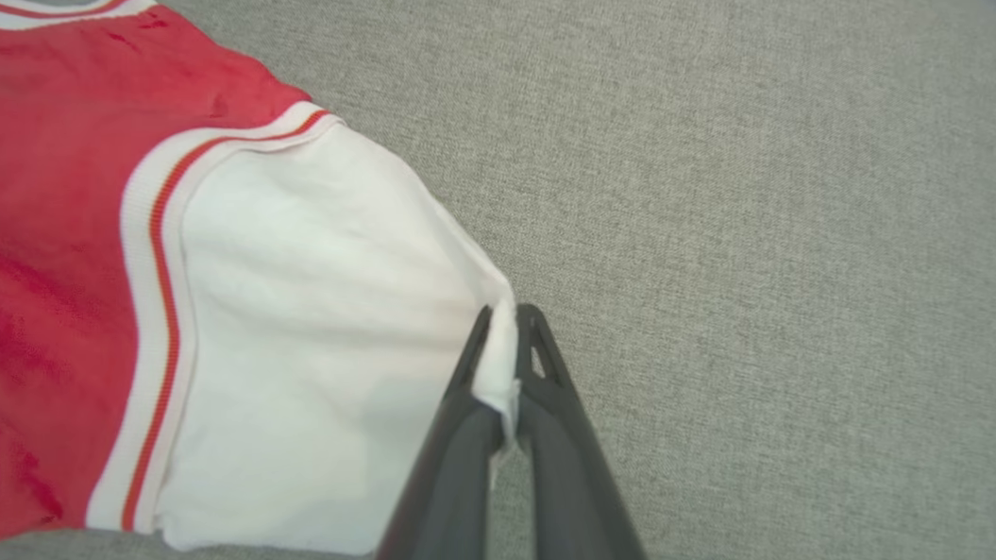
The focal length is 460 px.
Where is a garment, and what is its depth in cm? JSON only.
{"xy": [194, 285], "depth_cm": 13.1}
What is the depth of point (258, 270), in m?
0.130
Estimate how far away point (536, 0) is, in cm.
18.6
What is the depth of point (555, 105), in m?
0.172
